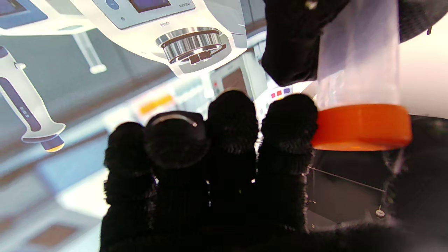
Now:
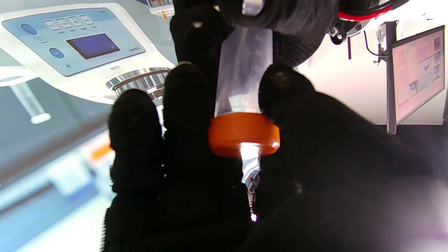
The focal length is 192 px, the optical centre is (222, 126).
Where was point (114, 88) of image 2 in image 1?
[162, 45]
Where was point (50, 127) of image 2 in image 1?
[106, 78]
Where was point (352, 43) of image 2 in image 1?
hidden
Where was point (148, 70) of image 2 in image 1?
[196, 29]
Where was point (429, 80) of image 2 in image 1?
out of view
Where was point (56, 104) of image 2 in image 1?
[112, 56]
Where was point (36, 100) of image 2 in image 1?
[94, 51]
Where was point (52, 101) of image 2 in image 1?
[108, 53]
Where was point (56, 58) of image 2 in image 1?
[112, 9]
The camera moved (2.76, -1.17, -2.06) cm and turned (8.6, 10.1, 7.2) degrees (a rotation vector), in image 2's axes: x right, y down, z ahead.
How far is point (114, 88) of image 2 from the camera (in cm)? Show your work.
In image 1: (162, 45)
Lens distortion: small
Corrected for the turn = (162, 45) rotated by (-8.6, -10.1, -7.2) degrees = (118, 83)
Disparity in y = 83 − 88 = -5 px, too small to triangulate
Estimated depth ≈ 62.3 cm
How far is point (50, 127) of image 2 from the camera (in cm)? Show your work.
In image 1: (106, 78)
Lens distortion: small
Corrected for the turn = (106, 78) rotated by (-8.6, -10.1, -7.2) degrees = (53, 122)
Disparity in y = 122 − 127 = -5 px, too small to triangulate
Estimated depth ≈ 47.4 cm
